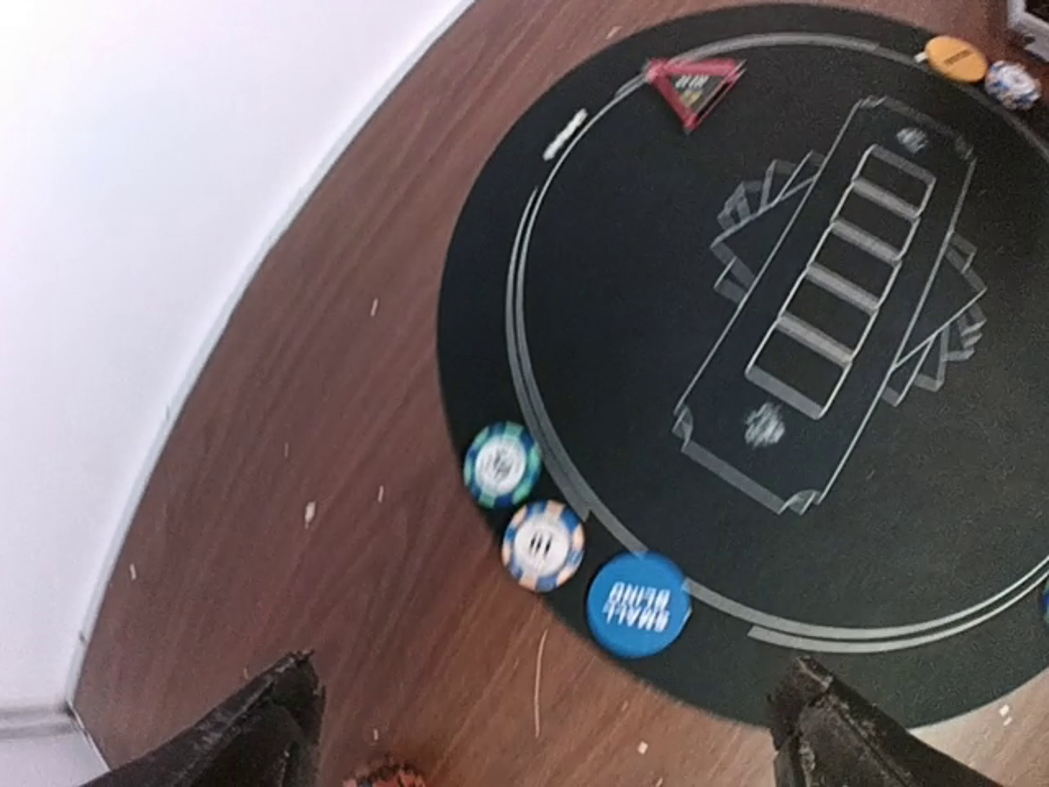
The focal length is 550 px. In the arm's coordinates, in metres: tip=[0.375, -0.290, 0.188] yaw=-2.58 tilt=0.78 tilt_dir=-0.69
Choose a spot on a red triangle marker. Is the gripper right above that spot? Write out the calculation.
Red triangle marker: at (694, 86)
Going straight down, the gripper lands at: (649, 626)
Offset right in the image ≈ 0.055 m
Offset up in the image ≈ 0.324 m
Image right, in the arm's axes = (cos(yaw), sin(yaw)) = (cos(-2.58), sin(-2.58)) = (-0.846, -0.533)
Image up, in the arm's axes = (-sin(yaw), cos(yaw)) = (0.533, -0.846)
Move = offset right · image right + offset up · image up = 0.055 · (-0.846, -0.533) + 0.324 · (0.533, -0.846) = (0.126, -0.303) m
New position = tip + move = (0.375, -0.290) + (0.126, -0.303) = (0.501, -0.593) m
Distance to move = √(0.126² + (-0.303)²) = 0.328 m
Lined up (within 0.02 m)? 0.328 ≥ 0.02, so no
